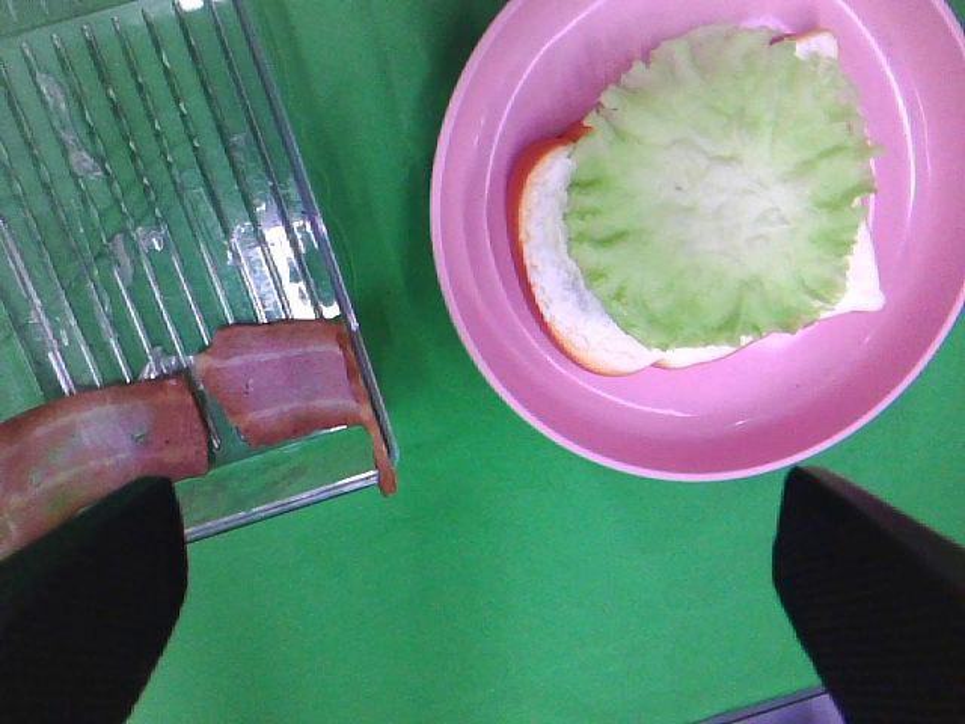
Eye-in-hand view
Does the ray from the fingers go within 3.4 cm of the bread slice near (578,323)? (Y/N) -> N
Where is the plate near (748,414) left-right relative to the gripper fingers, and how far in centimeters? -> right 11.4
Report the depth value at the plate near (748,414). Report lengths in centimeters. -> 30.8
